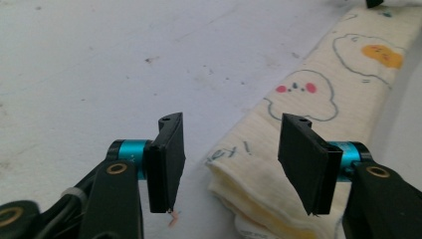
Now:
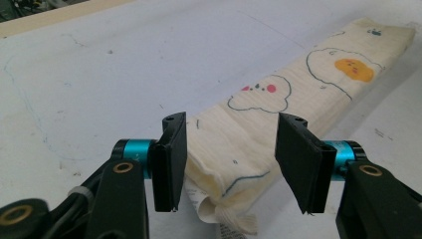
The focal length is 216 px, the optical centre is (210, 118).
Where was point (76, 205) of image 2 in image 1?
on the gripper
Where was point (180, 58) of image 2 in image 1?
[113, 10]
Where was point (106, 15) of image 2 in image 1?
out of view
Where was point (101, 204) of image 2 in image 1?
on the gripper
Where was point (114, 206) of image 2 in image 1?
on the gripper
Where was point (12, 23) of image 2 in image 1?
out of view
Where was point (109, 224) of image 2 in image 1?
on the gripper
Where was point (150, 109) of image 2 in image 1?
[80, 50]
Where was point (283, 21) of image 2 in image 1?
out of view
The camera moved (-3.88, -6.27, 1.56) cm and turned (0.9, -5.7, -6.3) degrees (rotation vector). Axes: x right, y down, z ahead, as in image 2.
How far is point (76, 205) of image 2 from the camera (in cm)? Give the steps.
Match in image 1: it moves with the camera, so can't triangulate
Depth by eye ~ 5.9 cm
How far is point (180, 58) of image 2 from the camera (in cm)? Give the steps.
Match in image 1: (113, 10)
Lens distortion: small
Corrected for the turn = (113, 10) rotated by (-0.9, 5.7, 6.3) degrees = (150, 10)
Parallax in y = 10 - 58 = -48 px
Pixels from centre = 10 - 118 = -108 px
Depth = (focal length * move down - pixels from centre * move ahead) / parallax = (216 * (-6.27) - (-108) * 1.56) / (-48) = (-1354.32 - (-168.48)) / (-48) = -1185.84 / (-48) = 24.7 cm
